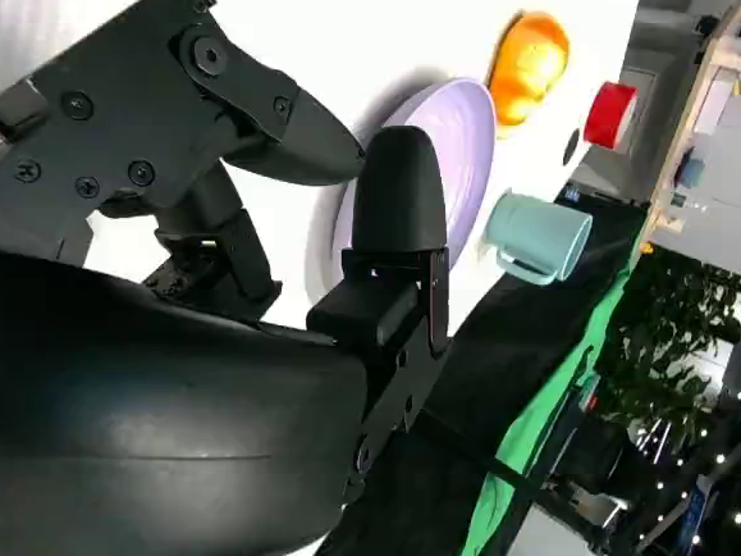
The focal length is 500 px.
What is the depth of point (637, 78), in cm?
206.9
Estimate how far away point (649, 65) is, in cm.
202.6
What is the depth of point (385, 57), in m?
0.296
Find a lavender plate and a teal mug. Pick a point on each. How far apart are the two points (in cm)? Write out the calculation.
Lavender plate: pixel (466, 147), depth ≈ 40.8 cm
Teal mug: pixel (540, 236), depth ≈ 53.9 cm
Offset in the image plane ≈ 12.4 cm
Depth offset = 53.9 - 40.8 = 13.1 cm
Distance = √(offset in the image plane² + depth offset²) = √(12.4² + 13.1²) = 18.0 cm
